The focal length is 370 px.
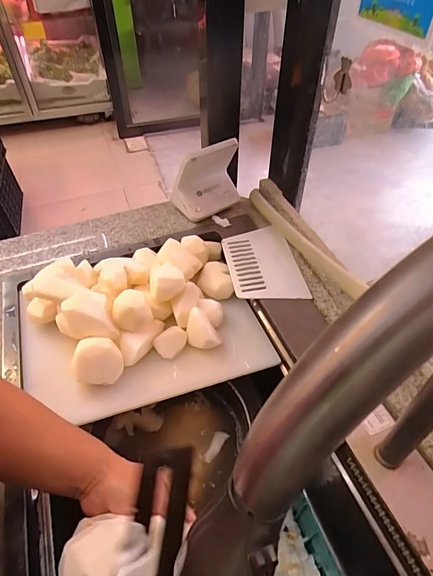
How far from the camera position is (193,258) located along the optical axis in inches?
26.36

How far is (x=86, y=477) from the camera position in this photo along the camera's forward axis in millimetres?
382

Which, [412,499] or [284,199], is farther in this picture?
[284,199]

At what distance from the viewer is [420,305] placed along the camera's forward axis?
0.11 metres

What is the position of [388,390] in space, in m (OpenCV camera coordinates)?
(0.053, 0.031, 0.115)

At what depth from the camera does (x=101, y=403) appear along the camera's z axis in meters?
0.53

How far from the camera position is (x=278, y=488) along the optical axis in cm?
14.7

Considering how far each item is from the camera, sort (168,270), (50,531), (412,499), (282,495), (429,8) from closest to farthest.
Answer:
(282,495) → (429,8) → (412,499) → (50,531) → (168,270)

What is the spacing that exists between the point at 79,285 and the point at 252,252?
1.048ft

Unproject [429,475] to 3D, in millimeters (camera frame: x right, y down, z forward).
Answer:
(245, 215, 432)

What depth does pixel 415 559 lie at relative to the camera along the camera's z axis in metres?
0.39

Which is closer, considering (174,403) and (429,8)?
(429,8)

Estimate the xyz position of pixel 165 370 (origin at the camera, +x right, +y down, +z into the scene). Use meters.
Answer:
(-0.078, 0.125, 0.573)

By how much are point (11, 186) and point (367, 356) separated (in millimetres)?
2609

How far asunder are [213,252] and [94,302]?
0.27 metres

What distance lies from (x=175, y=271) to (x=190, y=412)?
0.25 m

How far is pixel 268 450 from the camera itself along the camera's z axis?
136mm

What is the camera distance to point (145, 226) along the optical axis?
0.78m

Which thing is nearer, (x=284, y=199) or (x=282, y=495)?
(x=282, y=495)

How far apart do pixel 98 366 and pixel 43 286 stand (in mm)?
164

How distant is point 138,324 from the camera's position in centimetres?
56.2

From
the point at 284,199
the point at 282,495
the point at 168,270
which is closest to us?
the point at 282,495
